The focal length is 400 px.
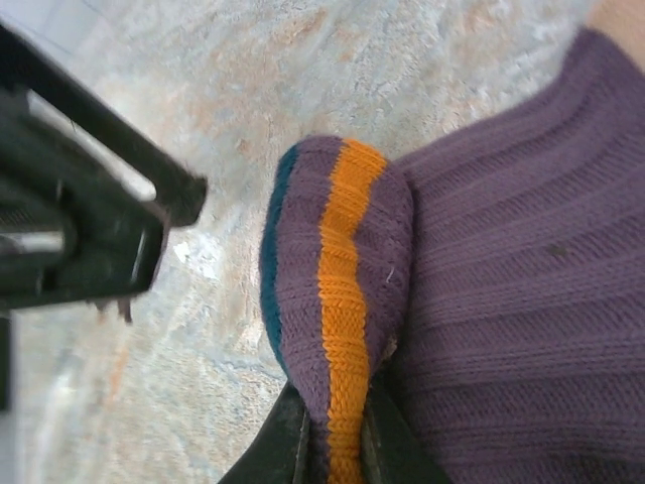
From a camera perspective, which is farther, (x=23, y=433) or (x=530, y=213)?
(x=23, y=433)

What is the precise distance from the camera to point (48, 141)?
0.060 metres

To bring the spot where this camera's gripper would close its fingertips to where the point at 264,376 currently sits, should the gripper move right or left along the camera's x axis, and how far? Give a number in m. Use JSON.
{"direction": "left", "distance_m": 0.022}

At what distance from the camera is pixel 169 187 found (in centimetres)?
12.4

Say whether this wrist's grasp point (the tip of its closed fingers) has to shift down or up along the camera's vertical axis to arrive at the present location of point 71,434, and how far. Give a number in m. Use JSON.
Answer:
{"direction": "down", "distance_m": 0.062}

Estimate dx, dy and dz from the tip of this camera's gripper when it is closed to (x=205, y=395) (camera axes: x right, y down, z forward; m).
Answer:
(-0.047, 0.022, 0.049)

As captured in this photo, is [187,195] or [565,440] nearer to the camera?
[565,440]

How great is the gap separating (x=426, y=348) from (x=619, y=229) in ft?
0.145

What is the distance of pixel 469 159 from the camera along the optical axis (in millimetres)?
98

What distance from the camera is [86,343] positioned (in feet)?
0.708

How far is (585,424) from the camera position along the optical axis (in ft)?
0.219

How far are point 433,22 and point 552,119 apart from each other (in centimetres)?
6.6

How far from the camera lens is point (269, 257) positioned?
0.086m

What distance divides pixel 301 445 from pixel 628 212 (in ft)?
0.236

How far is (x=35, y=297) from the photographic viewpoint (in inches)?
2.52

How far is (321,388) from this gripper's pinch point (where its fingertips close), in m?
0.028

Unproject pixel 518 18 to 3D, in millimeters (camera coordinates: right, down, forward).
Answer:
(55, -64, 111)

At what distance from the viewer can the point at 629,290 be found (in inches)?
2.77

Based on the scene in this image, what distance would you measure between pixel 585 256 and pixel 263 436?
0.214 ft

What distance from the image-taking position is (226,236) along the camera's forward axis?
0.165 meters

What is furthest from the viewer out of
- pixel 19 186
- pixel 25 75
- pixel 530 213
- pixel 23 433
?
pixel 23 433

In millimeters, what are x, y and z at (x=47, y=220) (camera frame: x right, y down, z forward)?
(-44, -4, 61)

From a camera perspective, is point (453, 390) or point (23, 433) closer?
point (453, 390)

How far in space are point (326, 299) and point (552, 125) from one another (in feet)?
0.204

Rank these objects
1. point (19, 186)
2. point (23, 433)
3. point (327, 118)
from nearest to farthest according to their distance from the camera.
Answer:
point (19, 186) < point (327, 118) < point (23, 433)

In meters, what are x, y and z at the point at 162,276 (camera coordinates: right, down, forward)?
(-0.078, 0.016, 0.187)

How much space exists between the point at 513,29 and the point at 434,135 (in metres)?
0.036
